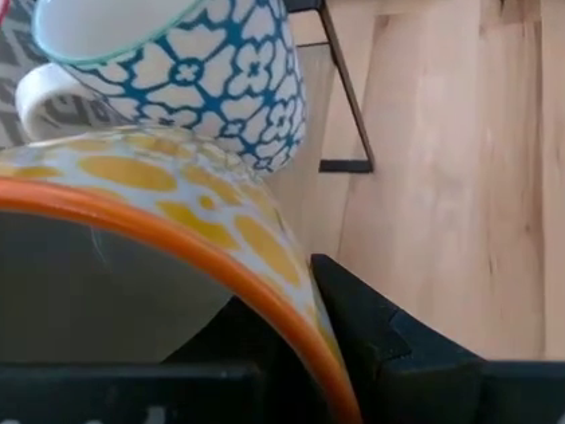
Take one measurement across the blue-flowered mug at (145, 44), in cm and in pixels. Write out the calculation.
Actual span ≈ 9.7 cm
Edges: (33, 28), (298, 67)
Span in the image = √((298 − 33)² + (67 − 28)²) = 268 px
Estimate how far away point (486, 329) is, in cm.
28.3
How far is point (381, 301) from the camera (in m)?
0.078
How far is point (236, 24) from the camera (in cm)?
13.7
